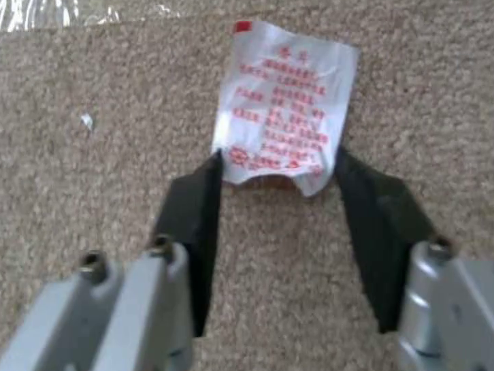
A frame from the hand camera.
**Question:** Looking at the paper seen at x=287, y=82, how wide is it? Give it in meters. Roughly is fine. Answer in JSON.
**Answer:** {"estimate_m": 0.05}

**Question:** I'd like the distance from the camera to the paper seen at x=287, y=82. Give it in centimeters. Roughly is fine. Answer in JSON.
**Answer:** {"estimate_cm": 13}

